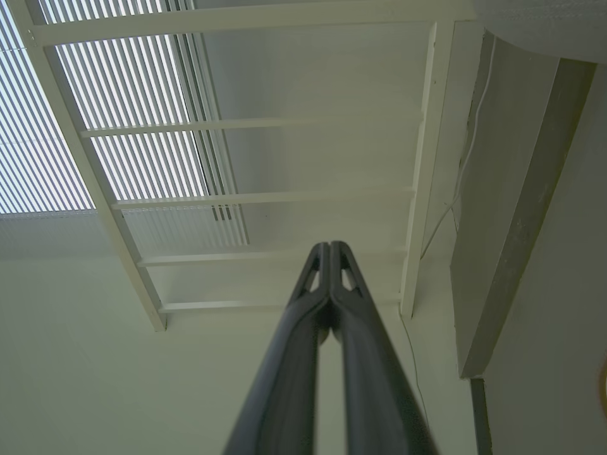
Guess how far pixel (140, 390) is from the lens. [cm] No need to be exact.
Roughly 103 cm
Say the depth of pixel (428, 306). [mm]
Roughly 1012 mm
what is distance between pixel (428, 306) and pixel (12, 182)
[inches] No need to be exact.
Roughly 62 in
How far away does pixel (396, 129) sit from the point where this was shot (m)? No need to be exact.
Roughly 0.92 m
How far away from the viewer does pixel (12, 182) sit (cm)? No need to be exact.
Roughly 117 cm
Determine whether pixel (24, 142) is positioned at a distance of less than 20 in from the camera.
Nope
